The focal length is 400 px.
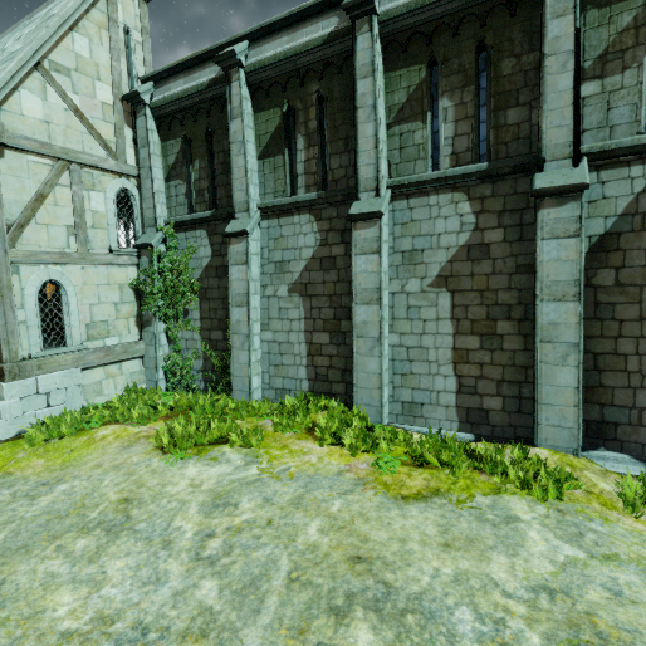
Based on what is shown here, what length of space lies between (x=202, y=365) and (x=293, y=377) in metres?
3.28

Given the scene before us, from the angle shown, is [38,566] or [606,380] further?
[606,380]

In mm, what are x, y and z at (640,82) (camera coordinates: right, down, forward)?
(5564, -4232, 7384)

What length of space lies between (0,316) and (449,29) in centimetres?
1204

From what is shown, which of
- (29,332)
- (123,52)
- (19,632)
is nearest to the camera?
(19,632)

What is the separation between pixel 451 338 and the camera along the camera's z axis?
895cm

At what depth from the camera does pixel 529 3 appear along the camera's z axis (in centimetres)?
796

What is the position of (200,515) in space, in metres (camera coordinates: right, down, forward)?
(-1.84, 2.88, 5.92)

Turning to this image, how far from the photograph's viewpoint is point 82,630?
162 inches

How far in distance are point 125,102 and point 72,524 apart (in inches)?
479

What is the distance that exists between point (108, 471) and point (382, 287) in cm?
680

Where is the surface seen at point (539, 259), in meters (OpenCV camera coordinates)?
(4.02, -1.18, 7.72)

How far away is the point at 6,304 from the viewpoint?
9415 millimetres

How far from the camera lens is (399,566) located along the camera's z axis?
4.52 meters

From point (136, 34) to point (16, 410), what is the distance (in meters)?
12.0

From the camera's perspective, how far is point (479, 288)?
28.5 ft

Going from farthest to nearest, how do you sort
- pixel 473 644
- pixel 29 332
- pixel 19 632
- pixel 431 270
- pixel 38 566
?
pixel 29 332 > pixel 431 270 > pixel 38 566 > pixel 19 632 > pixel 473 644

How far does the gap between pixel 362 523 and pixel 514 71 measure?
8.79 metres

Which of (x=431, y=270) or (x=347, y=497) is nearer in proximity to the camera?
(x=347, y=497)

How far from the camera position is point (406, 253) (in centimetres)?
937

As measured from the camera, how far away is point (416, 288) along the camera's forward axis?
30.4 ft

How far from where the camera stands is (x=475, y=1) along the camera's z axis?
827cm

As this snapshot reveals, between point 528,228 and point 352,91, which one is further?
point 352,91
